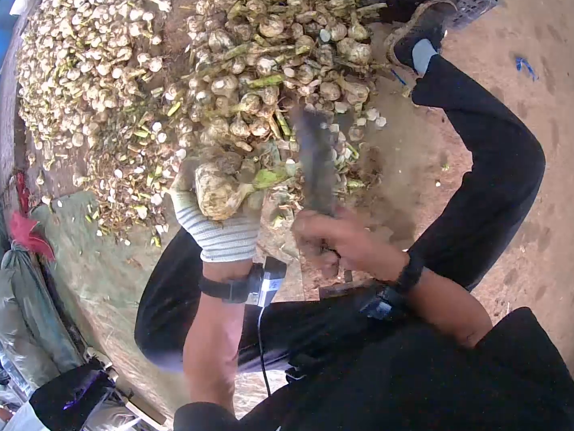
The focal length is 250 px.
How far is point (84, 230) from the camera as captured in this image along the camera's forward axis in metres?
0.90

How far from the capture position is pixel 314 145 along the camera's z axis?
62.7cm

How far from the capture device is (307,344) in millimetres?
387

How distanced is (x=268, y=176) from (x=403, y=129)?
19.41 inches

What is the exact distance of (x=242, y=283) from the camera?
299 millimetres

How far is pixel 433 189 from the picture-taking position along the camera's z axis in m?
0.61

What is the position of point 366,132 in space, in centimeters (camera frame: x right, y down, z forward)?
(20.9, -21.6, 60.0)

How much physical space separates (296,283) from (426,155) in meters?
0.52

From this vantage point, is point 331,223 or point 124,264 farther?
point 124,264

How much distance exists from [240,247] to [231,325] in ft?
0.37

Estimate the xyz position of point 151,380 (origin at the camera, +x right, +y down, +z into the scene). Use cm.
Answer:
(-80.6, 101.5, 108.0)

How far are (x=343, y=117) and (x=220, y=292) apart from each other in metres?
0.52

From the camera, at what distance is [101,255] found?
89.4cm

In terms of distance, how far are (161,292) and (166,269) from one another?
0.188 feet

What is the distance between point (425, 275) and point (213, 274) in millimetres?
274

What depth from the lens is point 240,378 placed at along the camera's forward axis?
90.6 centimetres

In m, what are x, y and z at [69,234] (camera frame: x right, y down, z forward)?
(-1.200, 0.118, 0.969)

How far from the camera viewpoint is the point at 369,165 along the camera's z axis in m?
0.62

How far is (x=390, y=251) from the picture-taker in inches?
11.12
